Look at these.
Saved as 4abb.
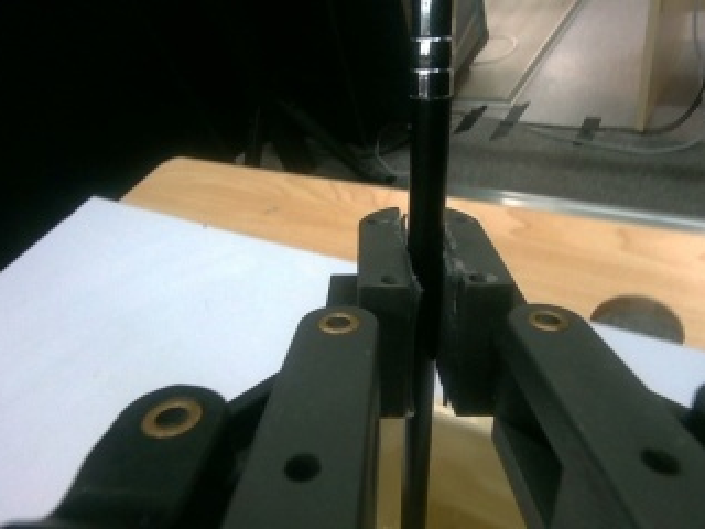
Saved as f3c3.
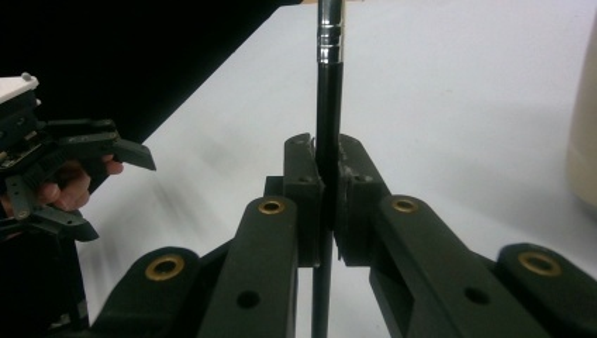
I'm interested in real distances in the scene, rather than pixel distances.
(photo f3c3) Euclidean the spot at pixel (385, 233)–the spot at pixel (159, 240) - 12.2 in
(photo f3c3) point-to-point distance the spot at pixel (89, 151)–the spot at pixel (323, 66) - 10.8 in
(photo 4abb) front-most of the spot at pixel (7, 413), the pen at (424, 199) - the pen at (424, 199)
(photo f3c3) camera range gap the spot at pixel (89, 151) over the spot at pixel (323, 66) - 7.6 in
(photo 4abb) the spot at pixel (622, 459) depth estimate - 1.9 in
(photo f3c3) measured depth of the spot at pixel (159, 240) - 12.8 in
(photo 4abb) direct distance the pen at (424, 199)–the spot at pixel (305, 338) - 1.4 in
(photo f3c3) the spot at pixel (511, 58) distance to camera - 9.2 in
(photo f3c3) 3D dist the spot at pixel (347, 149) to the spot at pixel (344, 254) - 1.3 in
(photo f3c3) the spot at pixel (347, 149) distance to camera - 4.0 in
